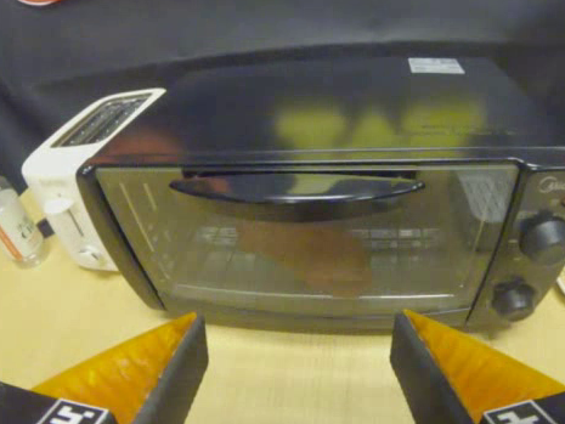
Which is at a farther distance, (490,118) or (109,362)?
(490,118)

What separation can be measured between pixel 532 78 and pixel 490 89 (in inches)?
12.47

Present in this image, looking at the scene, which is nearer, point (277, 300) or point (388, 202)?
point (388, 202)

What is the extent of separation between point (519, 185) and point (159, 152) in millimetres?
224

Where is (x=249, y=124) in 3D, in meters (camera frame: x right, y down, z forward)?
(-0.023, -0.069, 0.264)

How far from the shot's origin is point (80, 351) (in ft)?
1.089

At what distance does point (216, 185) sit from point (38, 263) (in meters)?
0.378

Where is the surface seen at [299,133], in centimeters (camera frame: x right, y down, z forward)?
(1.1, -5.7, 24.3)

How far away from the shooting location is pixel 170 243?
279 mm

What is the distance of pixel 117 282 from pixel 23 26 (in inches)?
20.54

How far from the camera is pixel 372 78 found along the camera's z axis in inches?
12.58

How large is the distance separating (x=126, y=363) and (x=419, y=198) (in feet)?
0.585

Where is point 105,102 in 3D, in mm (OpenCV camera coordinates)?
(-249, -166, 482)

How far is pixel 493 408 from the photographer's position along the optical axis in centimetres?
7.8

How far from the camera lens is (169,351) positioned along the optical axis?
124mm

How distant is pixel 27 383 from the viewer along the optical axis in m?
0.290

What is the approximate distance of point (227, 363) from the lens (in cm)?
31.9

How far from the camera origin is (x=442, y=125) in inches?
8.90

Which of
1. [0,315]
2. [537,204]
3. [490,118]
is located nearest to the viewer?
[537,204]

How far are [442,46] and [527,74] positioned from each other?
0.496 feet

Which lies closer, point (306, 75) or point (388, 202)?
point (388, 202)

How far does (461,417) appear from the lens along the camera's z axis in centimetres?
7.9

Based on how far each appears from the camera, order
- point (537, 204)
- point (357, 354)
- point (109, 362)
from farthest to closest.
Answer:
point (357, 354), point (537, 204), point (109, 362)
